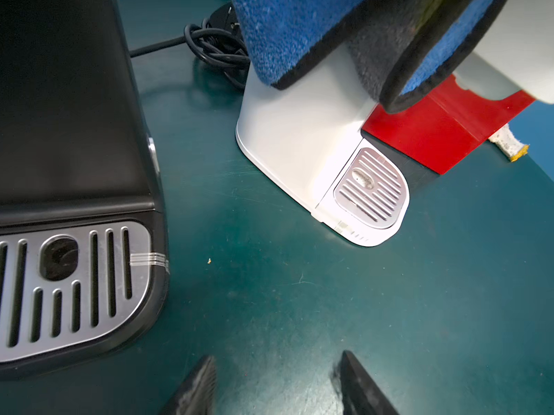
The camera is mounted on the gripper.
Measured from the camera, the spot at pixel (333, 80) is 14.9 centimeters away.
Looking through the camera, the spot at pixel (540, 378) is about 22.7 centimeters away.
A string stretched from the spot at pixel (231, 199) to the spot at pixel (187, 91) would measure 12.6 centimeters.
The distance between the lens and the spot at pixel (231, 199) is 21.0 centimeters.
Seen from the camera, the spot at pixel (201, 16) lies at a depth of 30.8 centimeters.
